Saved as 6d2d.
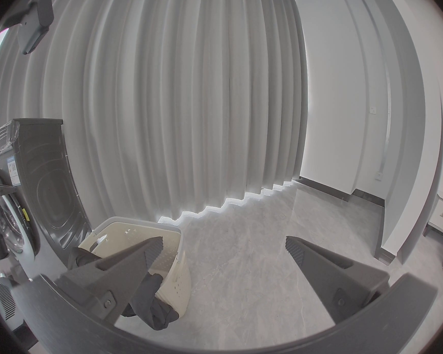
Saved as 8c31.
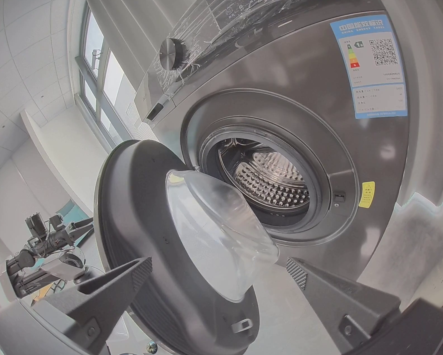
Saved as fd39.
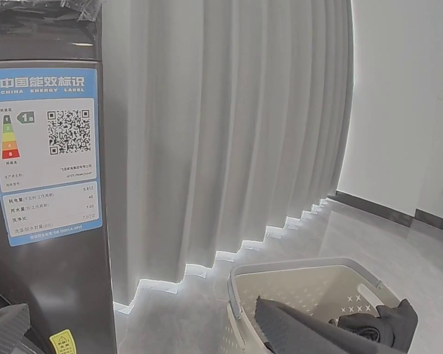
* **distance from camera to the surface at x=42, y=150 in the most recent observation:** 113 mm.
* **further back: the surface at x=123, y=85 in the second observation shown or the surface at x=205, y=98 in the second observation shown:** The surface at x=123, y=85 in the second observation shown.
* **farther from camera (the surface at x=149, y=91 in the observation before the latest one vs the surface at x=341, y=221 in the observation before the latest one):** The surface at x=149, y=91 in the observation before the latest one.
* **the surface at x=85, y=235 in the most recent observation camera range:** 147 mm.
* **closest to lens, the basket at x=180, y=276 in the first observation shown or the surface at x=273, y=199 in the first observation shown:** The basket at x=180, y=276 in the first observation shown.
